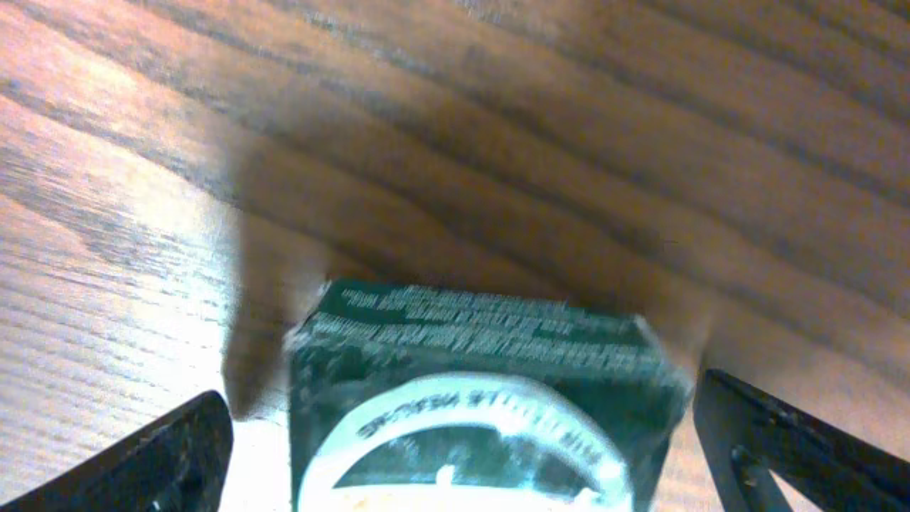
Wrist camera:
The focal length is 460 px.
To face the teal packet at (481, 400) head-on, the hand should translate 0.2 inches to the right and 0.9 inches up.
